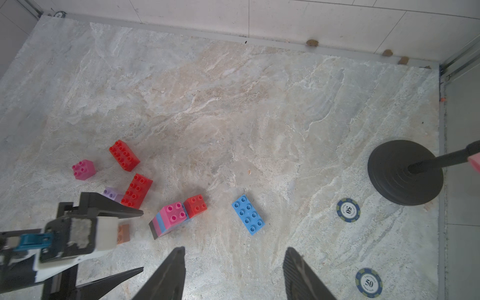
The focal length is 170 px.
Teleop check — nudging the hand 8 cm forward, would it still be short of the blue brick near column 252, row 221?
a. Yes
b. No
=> a
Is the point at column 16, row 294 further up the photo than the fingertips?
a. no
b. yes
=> a
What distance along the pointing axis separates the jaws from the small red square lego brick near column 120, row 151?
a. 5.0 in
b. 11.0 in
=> b
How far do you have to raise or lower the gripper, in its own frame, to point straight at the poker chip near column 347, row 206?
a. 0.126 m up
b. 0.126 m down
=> b
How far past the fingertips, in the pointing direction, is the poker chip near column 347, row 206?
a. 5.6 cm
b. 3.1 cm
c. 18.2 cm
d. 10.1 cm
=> c
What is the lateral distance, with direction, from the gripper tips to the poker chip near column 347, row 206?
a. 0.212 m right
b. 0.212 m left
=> a
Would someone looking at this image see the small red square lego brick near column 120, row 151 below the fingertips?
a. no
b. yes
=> a
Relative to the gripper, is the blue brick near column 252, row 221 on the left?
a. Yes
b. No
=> b
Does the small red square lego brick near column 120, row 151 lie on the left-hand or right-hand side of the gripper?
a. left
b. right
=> a
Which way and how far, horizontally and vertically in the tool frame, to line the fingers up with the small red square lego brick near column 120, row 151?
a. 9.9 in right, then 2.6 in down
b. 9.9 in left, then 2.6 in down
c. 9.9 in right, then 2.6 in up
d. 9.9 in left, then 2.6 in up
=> b
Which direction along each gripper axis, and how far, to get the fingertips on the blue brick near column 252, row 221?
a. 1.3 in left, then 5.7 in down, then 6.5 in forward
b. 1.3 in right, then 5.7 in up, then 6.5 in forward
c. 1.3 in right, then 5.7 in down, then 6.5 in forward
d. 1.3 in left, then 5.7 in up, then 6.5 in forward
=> c
